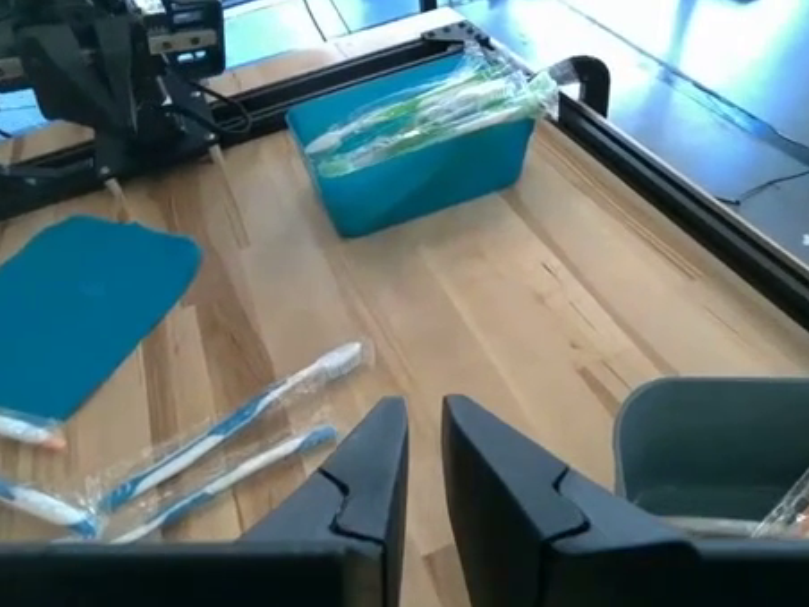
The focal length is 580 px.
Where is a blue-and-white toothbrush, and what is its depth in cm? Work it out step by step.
Location: (342, 359)
Edges: (99, 504), (364, 347)
Size in pixels = √((364 - 99)² + (504 - 347)²) = 308 px
Actual size ≈ 18.6 cm
Distance = focal length · actual size / size in pixels = 580 · 18.6 / 308 = 35.0 cm
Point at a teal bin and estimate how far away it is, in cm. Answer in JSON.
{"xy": [462, 167], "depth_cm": 46.2}
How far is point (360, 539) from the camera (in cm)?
5.7
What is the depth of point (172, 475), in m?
0.351
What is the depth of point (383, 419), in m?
0.093
